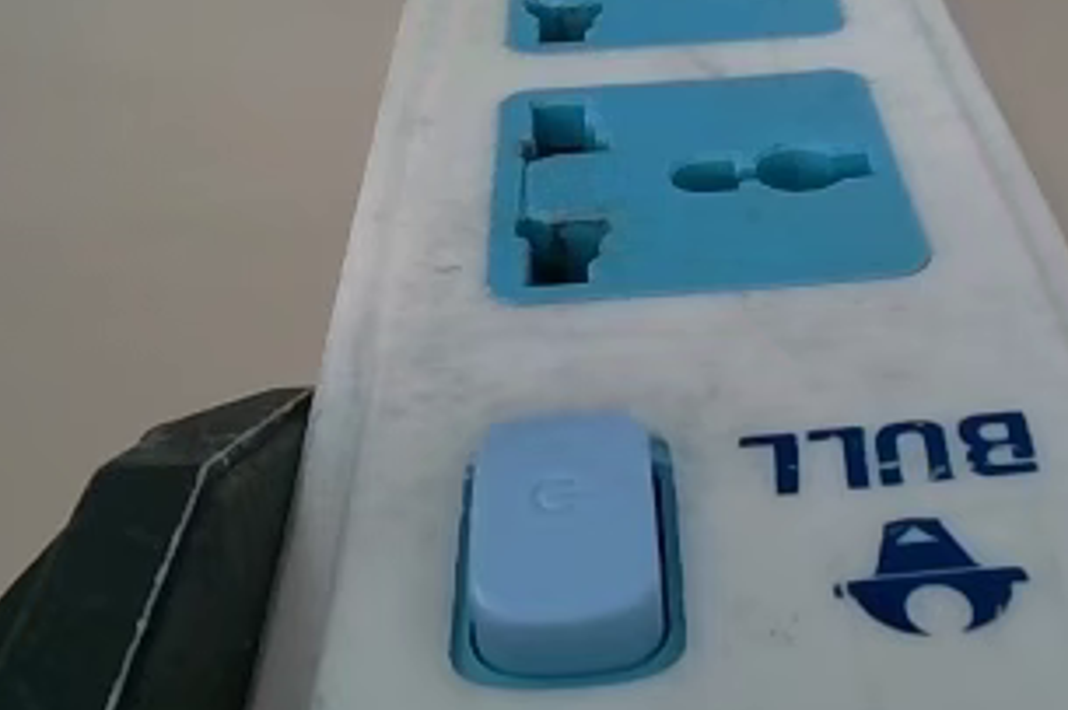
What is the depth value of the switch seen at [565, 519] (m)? The distance from the camera to the switch seen at [565, 519] is 0.074 m.
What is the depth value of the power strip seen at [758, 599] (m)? The distance from the camera to the power strip seen at [758, 599] is 0.074 m.
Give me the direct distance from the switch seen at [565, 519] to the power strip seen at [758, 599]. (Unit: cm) The segment joining the switch seen at [565, 519] and the power strip seen at [758, 599] has a length of 1.1 cm.
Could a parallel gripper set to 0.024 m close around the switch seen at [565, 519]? Yep
